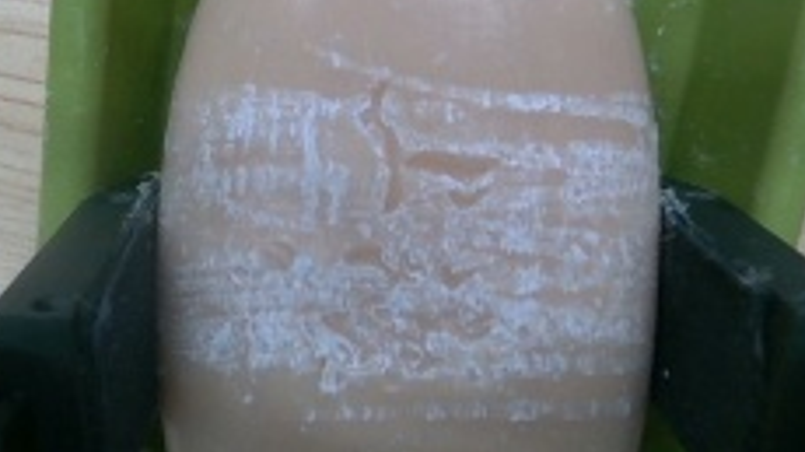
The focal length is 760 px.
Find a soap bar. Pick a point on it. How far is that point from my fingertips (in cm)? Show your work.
Where the fingertips would meet: at (412, 250), depth ≈ 11.2 cm
Soap bar: at (407, 226), depth ≈ 7.0 cm
Ahead = object depth - fingertip depth = 7.0 - 11.2 = -4.2 cm
Right of the fingertips ≈ -0.4 cm
Down from the fingertips ≈ -0.5 cm
Total distance = √(ahead² + right² + down²) = √((-4.2)² + (-0.4)² + (-0.5)²) = 4.2 cm
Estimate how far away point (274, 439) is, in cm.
7.3
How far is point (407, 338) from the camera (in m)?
0.071
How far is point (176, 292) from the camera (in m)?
0.077
